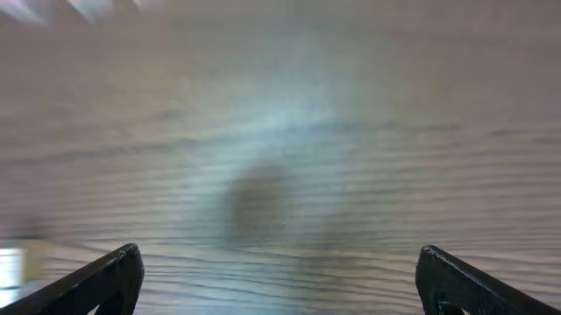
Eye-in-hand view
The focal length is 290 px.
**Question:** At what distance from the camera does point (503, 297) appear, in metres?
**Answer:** Close to 0.061 metres.

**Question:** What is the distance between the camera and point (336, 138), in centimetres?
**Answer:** About 24.9 centimetres.

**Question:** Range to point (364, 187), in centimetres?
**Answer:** Point (364, 187) sits about 24.8 centimetres away.

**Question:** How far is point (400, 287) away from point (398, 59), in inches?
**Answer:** Around 7.9 inches, point to point.

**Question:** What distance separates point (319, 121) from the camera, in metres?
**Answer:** 0.248 metres or so.

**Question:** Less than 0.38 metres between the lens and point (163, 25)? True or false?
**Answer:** true

